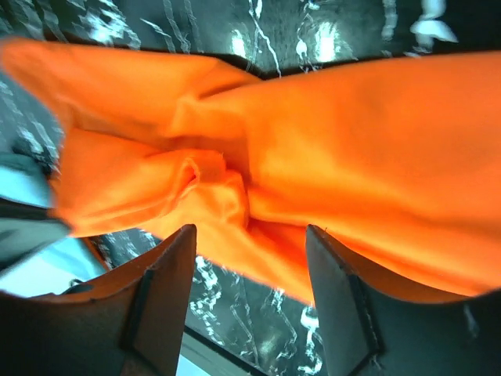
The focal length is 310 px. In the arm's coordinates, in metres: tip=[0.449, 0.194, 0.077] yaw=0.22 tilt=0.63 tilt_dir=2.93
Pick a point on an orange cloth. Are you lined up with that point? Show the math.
Orange cloth: pixel (378, 153)
Spot straight below the gripper: (299, 179)
Offset right in the image ≈ 0.040 m
Offset up in the image ≈ 0.028 m
Image right, in the arm's axes = (cos(yaw), sin(yaw)) = (cos(0.22), sin(0.22)) = (0.976, 0.218)
Image up, in the arm's axes = (-sin(yaw), cos(yaw)) = (-0.218, 0.976)
Move = offset right · image right + offset up · image up = 0.040 · (0.976, 0.218) + 0.028 · (-0.218, 0.976) = (0.033, 0.036) m
Goal = tip + move = (0.449, 0.194) + (0.033, 0.036) = (0.482, 0.230) m
Distance to move = √(0.033² + 0.036²) = 0.049 m
Lined up (within 0.02 m)? 0.049 ≥ 0.02, so no
